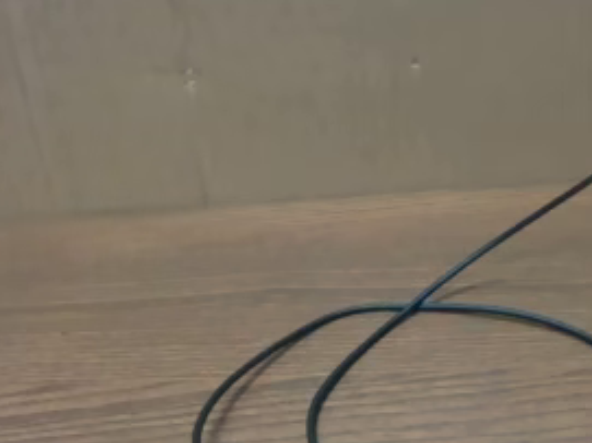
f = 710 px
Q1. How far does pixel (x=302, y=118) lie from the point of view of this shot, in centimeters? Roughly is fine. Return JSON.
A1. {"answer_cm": 62}

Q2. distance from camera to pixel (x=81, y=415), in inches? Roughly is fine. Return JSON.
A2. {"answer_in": 16}

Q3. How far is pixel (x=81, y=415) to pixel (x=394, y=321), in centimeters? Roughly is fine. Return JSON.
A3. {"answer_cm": 19}

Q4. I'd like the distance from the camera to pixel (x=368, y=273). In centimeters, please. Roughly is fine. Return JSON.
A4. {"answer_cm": 51}

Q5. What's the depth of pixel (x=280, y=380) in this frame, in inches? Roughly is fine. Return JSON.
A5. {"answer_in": 16}

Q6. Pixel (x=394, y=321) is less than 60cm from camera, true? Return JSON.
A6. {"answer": true}

